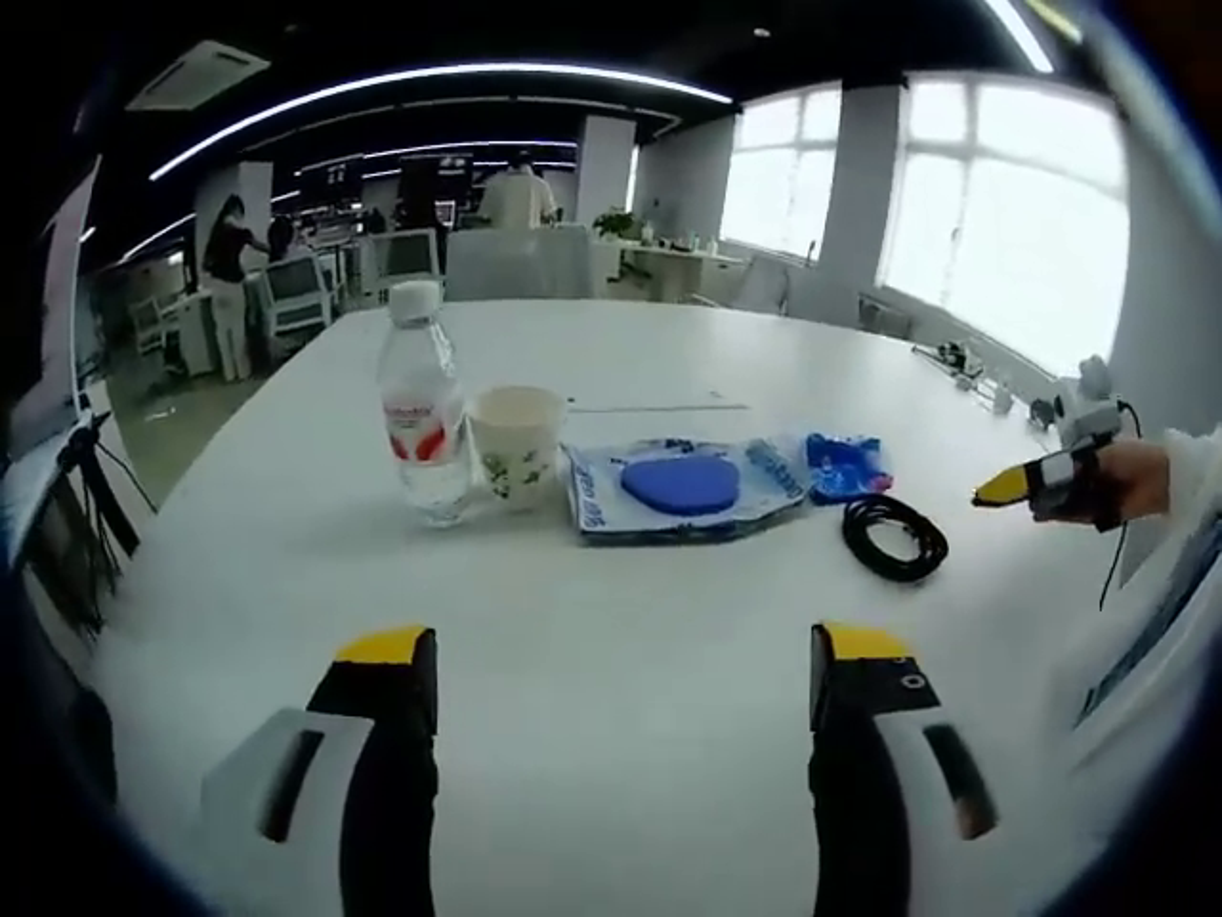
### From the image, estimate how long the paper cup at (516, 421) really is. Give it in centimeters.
9.4

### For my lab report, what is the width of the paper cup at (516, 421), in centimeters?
5.9

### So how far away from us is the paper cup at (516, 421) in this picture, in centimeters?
28.7

